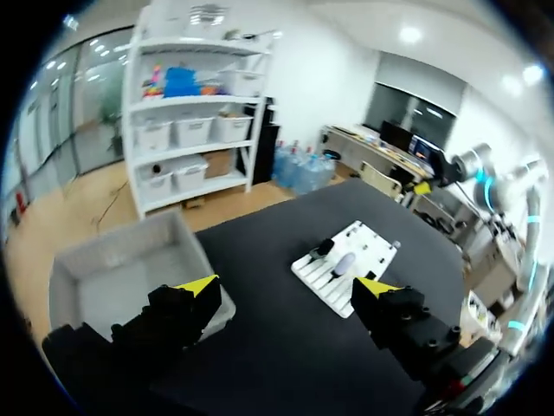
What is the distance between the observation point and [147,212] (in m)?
1.33

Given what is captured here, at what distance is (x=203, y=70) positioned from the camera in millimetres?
1200

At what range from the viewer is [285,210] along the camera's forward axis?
1.726 ft

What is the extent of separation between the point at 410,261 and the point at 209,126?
1542 millimetres

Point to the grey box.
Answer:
(131,269)

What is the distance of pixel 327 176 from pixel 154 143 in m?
1.79

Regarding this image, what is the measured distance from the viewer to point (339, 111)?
8.603 feet

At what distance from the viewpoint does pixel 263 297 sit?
11.71 inches

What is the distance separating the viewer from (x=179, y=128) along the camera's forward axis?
1113 millimetres

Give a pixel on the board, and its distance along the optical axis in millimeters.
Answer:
[372, 248], 449 millimeters

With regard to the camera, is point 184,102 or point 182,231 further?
point 184,102

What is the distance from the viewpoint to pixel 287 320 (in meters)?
0.27

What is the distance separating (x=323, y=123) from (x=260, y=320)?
9.416 feet

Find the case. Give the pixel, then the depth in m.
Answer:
(344, 261), 0.325 m

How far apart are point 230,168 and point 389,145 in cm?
226.2

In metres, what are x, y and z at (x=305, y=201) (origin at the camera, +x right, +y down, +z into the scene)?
(0.067, -0.033, 0.590)

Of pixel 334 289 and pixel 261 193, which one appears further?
pixel 261 193

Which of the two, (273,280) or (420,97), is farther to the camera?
(420,97)

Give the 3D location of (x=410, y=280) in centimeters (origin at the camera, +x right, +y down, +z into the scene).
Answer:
(33.6, 18.4, 37.9)

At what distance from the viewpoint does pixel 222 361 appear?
18.7 cm
